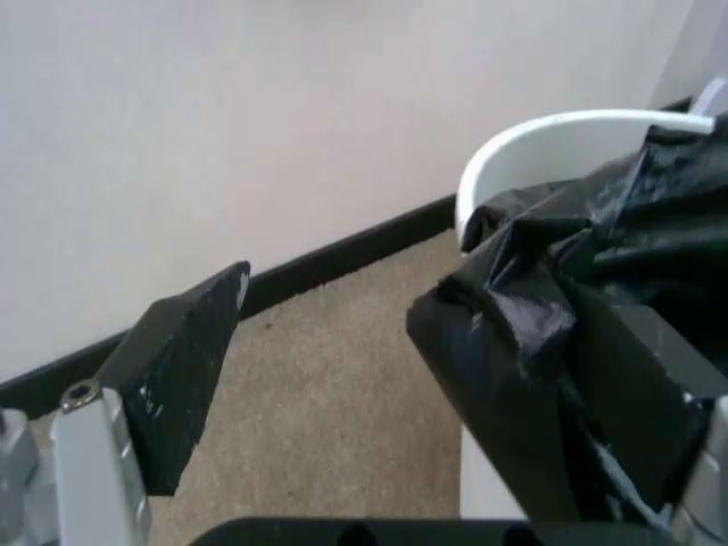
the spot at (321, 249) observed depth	60.7 centimeters
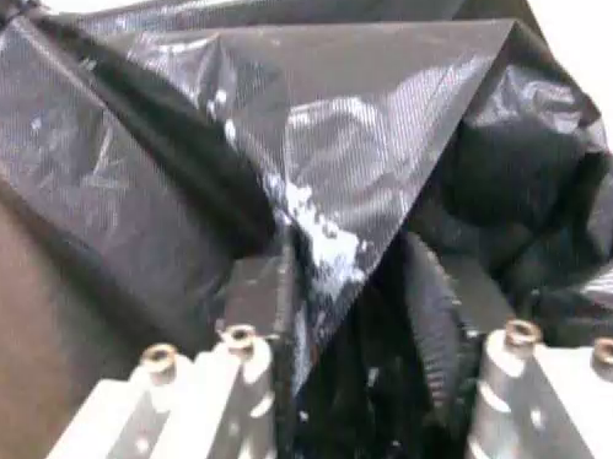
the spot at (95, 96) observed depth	15.4 centimeters
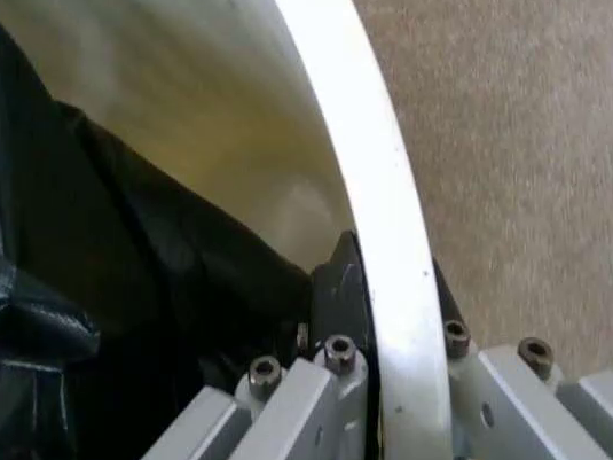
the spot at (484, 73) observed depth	34.0 centimeters
